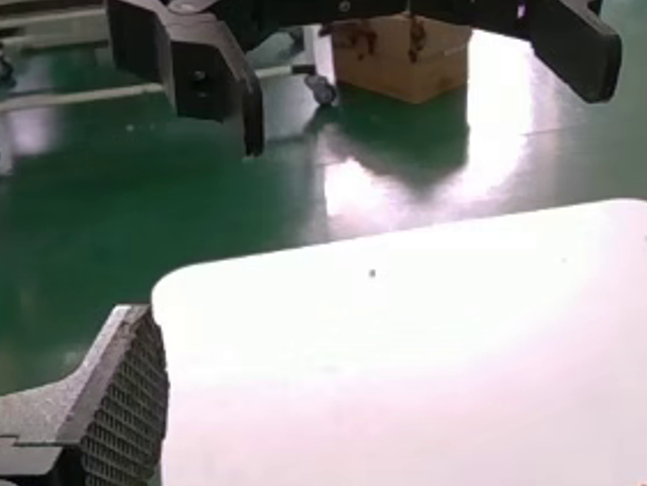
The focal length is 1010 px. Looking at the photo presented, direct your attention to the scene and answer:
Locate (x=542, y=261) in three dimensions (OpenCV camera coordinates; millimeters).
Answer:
(230, 20, 1034)

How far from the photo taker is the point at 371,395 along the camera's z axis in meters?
0.87

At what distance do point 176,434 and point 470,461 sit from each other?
0.810 feet

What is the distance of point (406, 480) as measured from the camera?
78.0cm

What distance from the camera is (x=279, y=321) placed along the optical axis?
3.197 feet

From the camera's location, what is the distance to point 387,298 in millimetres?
993

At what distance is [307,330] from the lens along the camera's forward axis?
0.96 metres

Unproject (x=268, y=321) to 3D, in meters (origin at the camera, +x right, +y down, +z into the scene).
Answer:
(-0.051, 0.076, 0.976)

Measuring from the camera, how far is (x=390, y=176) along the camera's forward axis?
2.61m

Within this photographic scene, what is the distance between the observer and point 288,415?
0.86 metres

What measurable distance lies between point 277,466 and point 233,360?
0.15m

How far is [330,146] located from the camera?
108.96 inches

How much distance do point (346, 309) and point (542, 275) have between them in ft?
0.67

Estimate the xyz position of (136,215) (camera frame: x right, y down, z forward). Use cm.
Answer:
(-44.5, -6.5, 249.6)

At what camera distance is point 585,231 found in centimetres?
107.3
